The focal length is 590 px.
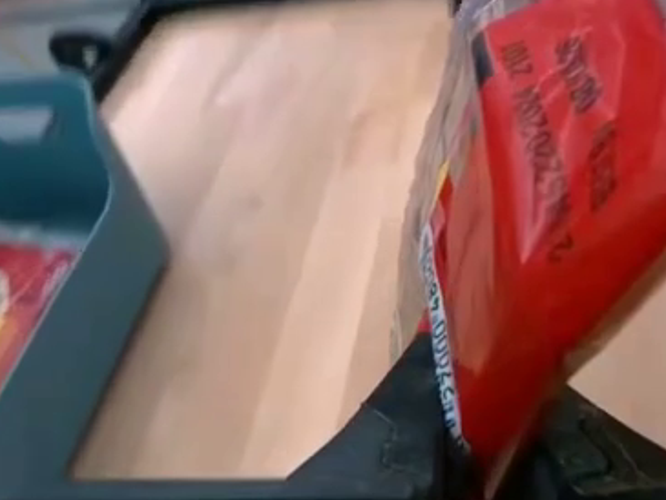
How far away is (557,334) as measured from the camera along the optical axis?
0.182 feet

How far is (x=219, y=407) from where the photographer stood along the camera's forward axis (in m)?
0.338

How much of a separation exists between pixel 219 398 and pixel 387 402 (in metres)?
0.281

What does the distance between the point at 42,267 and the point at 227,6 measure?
1.281ft

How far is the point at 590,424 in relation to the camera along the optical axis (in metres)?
0.066

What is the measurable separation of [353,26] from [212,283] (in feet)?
0.932

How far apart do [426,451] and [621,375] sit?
252mm

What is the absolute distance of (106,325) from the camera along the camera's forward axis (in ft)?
1.170

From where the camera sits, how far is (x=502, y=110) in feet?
0.208

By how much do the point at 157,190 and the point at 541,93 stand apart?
44.8cm

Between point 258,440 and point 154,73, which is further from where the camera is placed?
point 154,73

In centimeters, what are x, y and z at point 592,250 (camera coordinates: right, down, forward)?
(2.3, 0.0, 5.1)

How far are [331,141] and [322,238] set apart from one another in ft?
0.311

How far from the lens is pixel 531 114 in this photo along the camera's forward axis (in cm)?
6.0

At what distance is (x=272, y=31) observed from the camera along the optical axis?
1.898 ft

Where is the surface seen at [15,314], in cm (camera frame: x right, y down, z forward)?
(-16.1, 3.3, 32.3)

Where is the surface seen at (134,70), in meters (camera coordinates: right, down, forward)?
(-0.192, -0.175, 0.609)

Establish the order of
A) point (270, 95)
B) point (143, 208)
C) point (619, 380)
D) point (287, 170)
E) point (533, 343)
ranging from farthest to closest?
1. point (270, 95)
2. point (287, 170)
3. point (143, 208)
4. point (619, 380)
5. point (533, 343)

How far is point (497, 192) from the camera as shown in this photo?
0.062m

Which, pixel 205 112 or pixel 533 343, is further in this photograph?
pixel 205 112

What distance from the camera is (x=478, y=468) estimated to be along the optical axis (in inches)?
2.84

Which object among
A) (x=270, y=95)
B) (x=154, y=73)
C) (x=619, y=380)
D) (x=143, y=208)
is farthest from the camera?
(x=154, y=73)

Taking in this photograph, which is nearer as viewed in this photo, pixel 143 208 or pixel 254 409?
pixel 254 409
